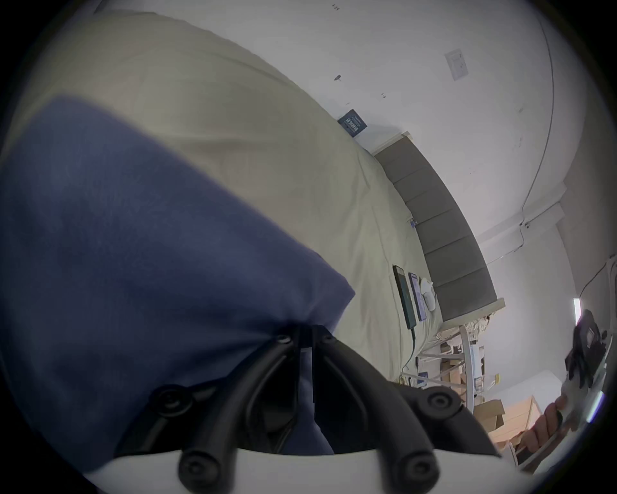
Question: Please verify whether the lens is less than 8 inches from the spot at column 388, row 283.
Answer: no

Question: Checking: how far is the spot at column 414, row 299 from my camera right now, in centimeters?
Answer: 48.1 centimeters

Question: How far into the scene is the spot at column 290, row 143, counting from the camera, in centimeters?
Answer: 28.9 centimeters

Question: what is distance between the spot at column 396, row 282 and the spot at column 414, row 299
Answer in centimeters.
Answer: 14.8 centimeters

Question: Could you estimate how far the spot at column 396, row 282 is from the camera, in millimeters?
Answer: 408 millimeters

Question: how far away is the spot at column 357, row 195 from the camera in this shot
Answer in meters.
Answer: 0.416 meters

